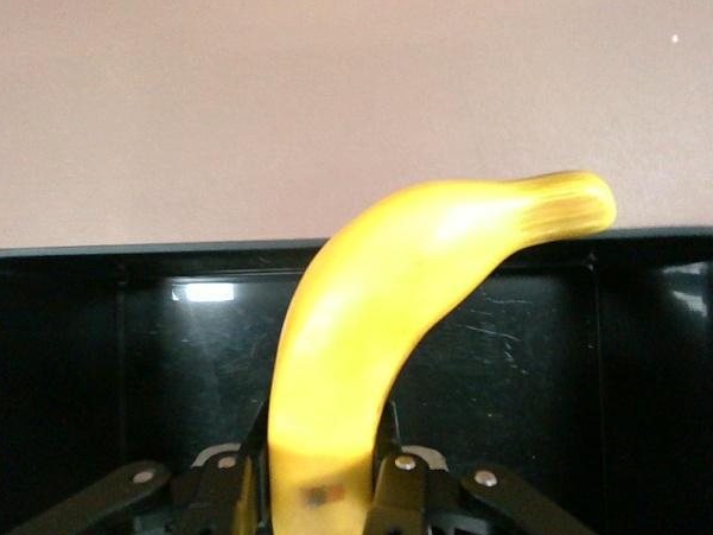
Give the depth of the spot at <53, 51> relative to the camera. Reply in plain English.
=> Estimated at 29.7 centimetres.
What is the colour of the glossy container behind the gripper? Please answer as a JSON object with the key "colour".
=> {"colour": "black"}
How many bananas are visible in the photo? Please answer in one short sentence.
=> There is one banana visible.
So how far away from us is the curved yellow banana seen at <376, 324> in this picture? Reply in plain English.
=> 12.3 centimetres or so.
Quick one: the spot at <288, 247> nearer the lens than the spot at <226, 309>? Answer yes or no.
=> yes
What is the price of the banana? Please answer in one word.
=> Unknown
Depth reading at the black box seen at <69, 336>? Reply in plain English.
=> It's 24.3 centimetres away.
